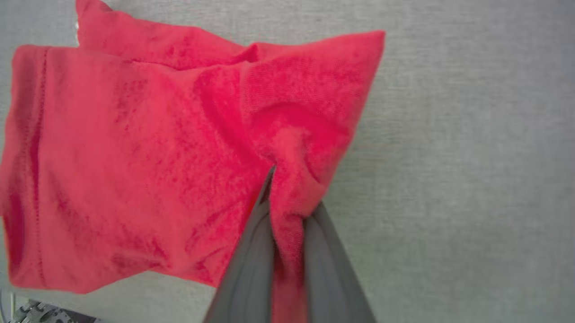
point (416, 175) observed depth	0.12 meters
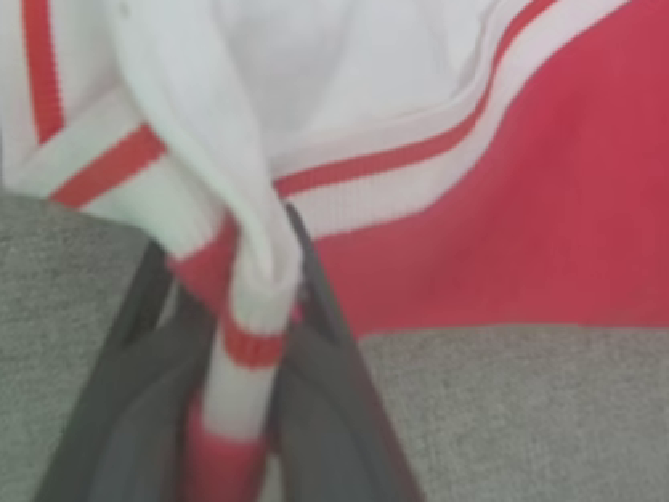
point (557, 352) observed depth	0.18 meters
